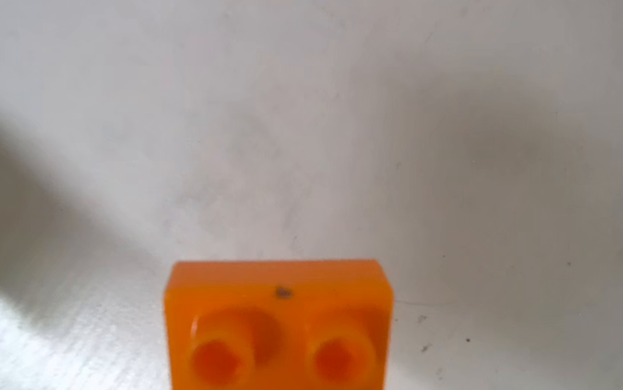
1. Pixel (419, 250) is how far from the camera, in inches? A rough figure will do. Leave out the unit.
6
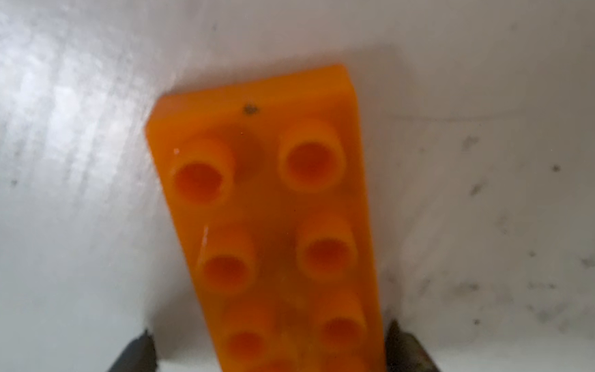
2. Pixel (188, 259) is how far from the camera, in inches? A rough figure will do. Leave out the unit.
3
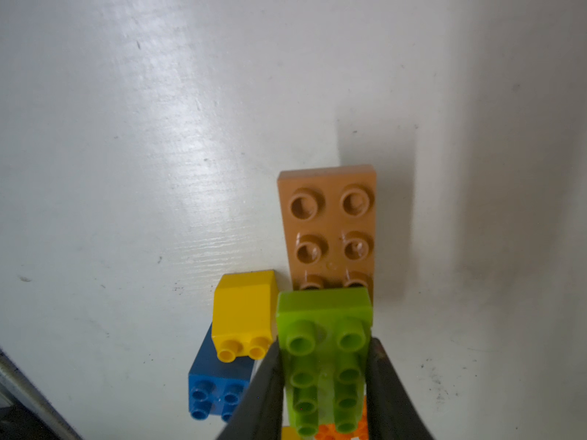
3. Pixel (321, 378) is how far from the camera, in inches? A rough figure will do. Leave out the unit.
4
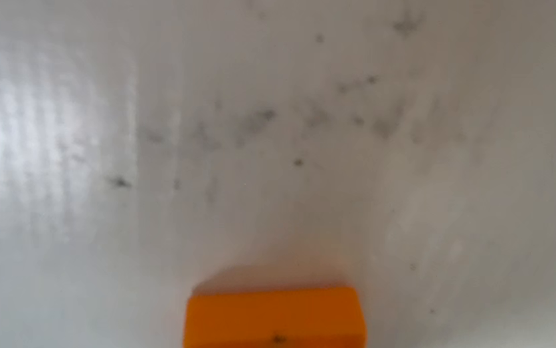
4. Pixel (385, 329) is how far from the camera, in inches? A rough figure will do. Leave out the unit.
4
